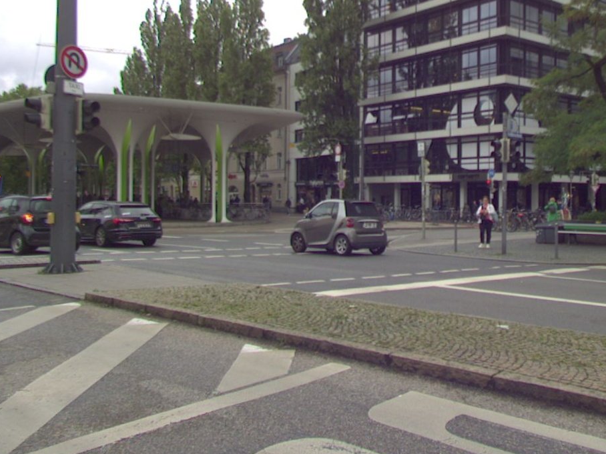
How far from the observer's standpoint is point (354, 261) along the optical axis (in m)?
17.2

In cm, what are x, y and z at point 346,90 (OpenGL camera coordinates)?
(370, 1100, -5453)

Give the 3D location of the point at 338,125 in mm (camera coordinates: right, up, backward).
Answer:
(3023, 8277, -55469)

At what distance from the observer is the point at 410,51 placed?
55549mm

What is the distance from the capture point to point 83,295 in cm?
996

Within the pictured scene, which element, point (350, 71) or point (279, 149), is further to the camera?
point (279, 149)

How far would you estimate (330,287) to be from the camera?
11098 millimetres

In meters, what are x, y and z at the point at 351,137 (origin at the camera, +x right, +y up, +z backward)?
(4.08, 7.24, -55.14)

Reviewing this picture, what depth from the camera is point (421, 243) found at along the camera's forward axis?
25420 millimetres

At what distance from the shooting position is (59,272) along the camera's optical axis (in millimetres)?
12737

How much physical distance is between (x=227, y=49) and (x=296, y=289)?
64805 millimetres

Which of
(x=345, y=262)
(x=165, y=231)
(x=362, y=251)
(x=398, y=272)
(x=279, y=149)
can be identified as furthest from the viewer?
(x=279, y=149)

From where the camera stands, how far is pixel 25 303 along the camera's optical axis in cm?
938

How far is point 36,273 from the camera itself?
12.9 m

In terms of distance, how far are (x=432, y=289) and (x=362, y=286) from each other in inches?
46.8

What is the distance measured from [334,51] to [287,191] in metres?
23.0

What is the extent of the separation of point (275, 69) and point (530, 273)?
67.3m

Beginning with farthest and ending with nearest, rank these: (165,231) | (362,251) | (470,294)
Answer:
(165,231)
(362,251)
(470,294)

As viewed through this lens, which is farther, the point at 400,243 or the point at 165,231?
the point at 165,231

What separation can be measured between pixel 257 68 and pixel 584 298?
66.6 meters

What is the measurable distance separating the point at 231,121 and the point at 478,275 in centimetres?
2893

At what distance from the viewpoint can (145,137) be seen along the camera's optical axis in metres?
44.9
